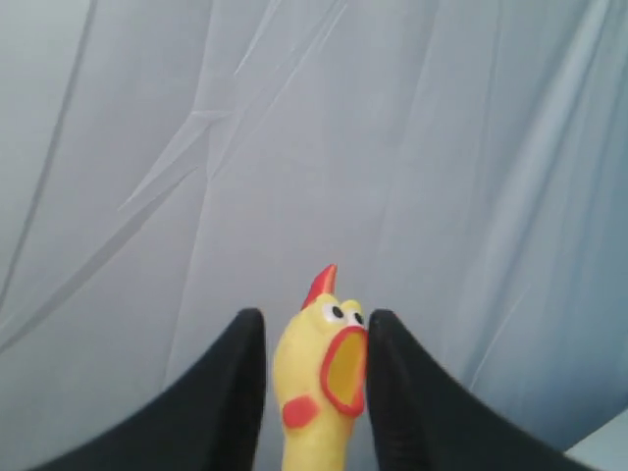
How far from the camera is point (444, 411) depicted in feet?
0.24

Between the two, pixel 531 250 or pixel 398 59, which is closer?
pixel 398 59

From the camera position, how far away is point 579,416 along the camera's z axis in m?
1.27

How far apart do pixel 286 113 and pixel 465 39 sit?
0.31 m

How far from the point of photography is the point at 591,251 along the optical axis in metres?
1.09

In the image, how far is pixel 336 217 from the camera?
0.55 m

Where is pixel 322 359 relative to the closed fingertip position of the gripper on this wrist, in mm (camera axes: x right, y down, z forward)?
(2, 30, 85)

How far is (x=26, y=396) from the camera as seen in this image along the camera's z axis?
365 millimetres

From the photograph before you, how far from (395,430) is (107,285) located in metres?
0.35

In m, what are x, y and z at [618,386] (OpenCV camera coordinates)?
(0.894, 0.504, 1.425)

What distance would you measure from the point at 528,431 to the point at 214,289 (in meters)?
0.91

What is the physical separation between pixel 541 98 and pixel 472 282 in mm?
321

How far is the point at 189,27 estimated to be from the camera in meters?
0.39

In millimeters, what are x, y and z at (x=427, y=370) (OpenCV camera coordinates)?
(21, 28, 87)

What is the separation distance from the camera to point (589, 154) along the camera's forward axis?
968 millimetres

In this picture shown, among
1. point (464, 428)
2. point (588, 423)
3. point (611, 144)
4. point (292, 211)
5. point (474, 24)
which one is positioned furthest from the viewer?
point (588, 423)

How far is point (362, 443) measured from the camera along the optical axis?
0.66m

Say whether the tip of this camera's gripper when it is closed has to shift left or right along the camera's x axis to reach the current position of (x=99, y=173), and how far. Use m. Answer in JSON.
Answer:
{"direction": "left", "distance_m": 0.162}

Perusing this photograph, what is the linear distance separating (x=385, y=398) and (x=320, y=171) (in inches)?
16.81

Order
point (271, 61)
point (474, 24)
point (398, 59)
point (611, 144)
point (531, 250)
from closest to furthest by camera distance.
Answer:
point (271, 61), point (398, 59), point (474, 24), point (531, 250), point (611, 144)

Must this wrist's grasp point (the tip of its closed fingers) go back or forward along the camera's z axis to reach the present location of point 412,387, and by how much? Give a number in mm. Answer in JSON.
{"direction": "back", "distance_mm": 38}

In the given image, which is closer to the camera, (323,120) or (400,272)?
(323,120)

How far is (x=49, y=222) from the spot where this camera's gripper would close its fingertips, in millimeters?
301

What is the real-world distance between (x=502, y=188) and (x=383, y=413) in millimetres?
740

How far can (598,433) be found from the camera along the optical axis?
3.150ft

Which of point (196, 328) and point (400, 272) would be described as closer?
point (196, 328)

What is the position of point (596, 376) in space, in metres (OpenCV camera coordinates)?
(0.749, 0.431, 1.291)
